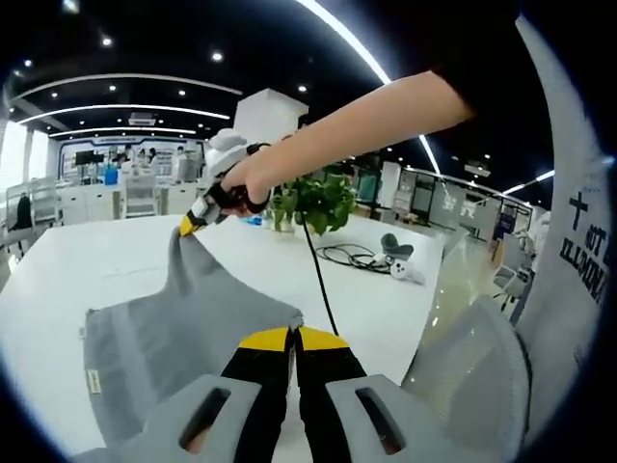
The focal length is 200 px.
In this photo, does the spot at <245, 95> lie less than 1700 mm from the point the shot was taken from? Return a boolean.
False

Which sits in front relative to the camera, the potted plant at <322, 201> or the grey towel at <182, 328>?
The grey towel.

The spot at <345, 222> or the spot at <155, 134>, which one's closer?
The spot at <345, 222>.

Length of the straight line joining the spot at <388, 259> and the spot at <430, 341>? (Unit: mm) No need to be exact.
~469 mm.

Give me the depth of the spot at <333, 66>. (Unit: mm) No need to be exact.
~2360 mm.

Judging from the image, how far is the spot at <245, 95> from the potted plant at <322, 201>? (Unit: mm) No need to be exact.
~4161 mm.

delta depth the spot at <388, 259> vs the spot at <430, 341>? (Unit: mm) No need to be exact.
~446 mm.

